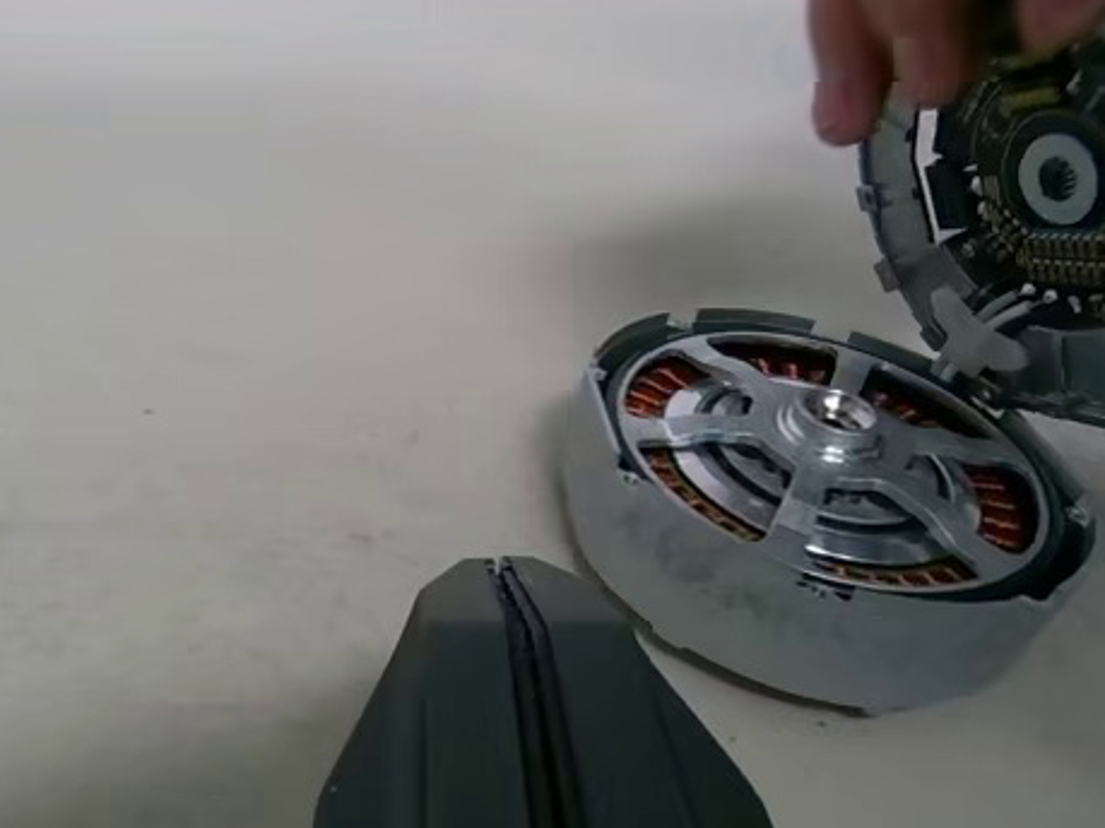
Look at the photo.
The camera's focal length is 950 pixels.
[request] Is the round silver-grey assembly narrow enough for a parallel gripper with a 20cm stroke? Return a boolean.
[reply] true
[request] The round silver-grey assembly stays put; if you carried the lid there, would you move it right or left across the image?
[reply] left
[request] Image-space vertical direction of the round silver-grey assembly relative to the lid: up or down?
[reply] down
